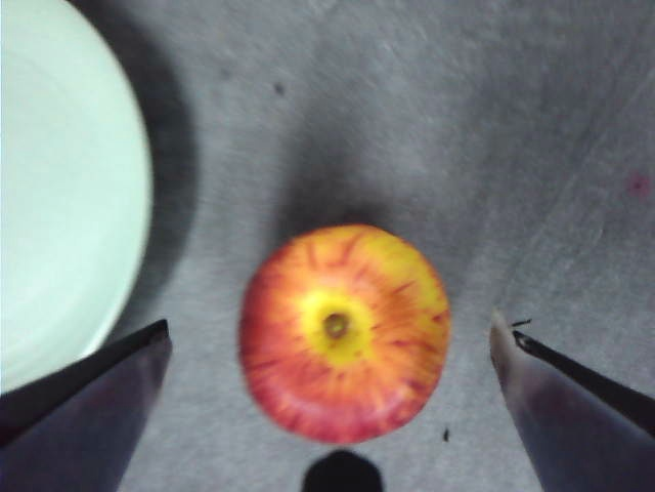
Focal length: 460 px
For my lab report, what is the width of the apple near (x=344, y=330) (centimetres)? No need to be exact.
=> 7cm
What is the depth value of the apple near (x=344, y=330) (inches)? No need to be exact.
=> 5in
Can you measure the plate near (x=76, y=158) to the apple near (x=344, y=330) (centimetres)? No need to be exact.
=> 14cm
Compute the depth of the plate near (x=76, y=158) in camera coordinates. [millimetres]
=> 194mm
